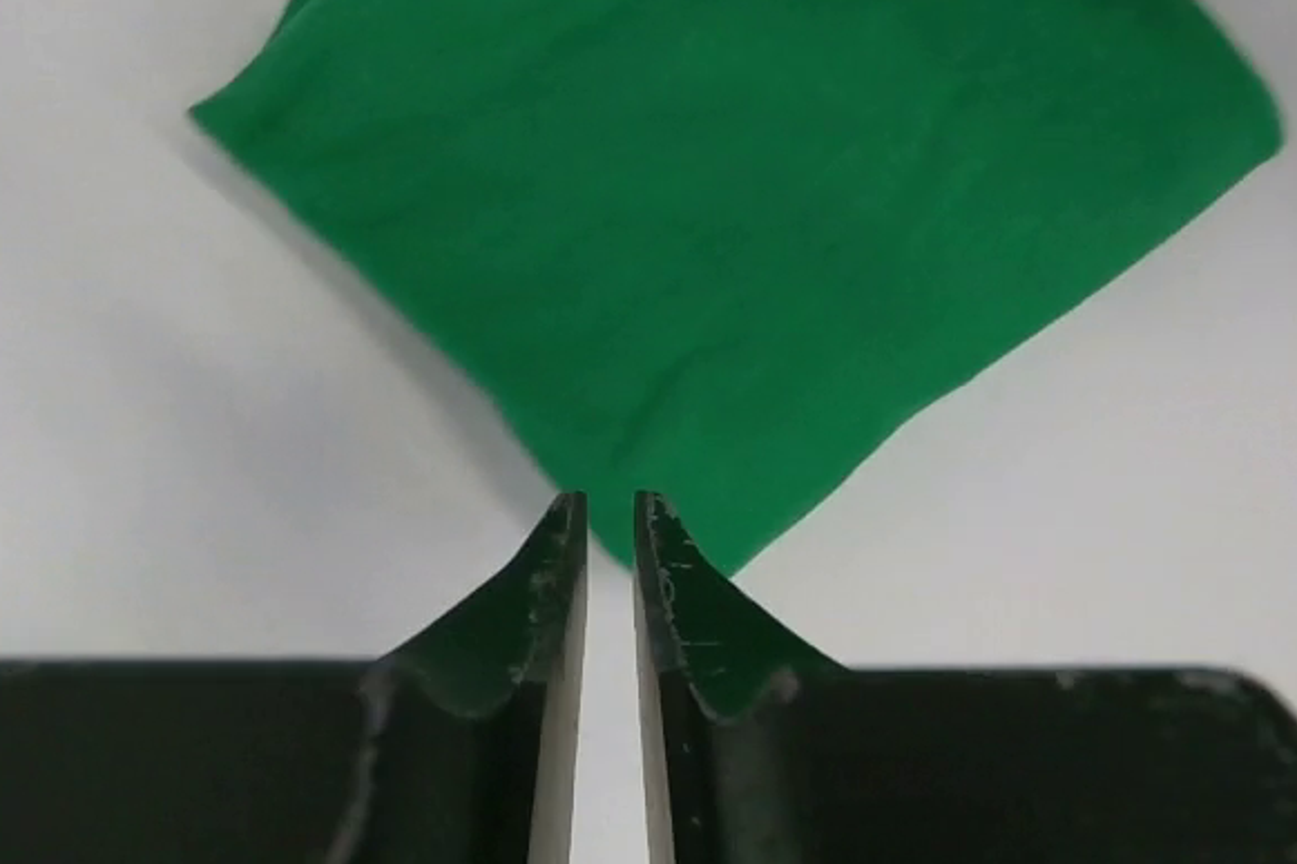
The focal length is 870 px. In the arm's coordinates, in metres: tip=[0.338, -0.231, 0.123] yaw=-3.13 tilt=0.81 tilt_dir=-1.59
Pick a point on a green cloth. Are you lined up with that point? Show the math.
Green cloth: at (726, 157)
Where the gripper would land if lowered vertically: (599, 448)
Error right in the image ≈ 0.037 m
Error up in the image ≈ 0.083 m
Image right, in the arm's axes = (cos(yaw), sin(yaw)) = (cos(-3.13), sin(-3.13)) = (-1.000, -0.012)
Image up, in the arm's axes = (-sin(yaw), cos(yaw)) = (0.012, -1.000)
Move = error right × image right + error up × image up = 0.037 × (-1.000, -0.012) + 0.083 × (0.012, -1.000) = (-0.036, -0.083) m
New position = tip + move = (0.338, -0.231) + (-0.036, -0.083) = (0.302, -0.314) m
Distance to move = √((-0.036)² + (-0.083)²) = 0.090 m
Lined up (within 0.02 m)? 0.090 ≥ 0.02, so no
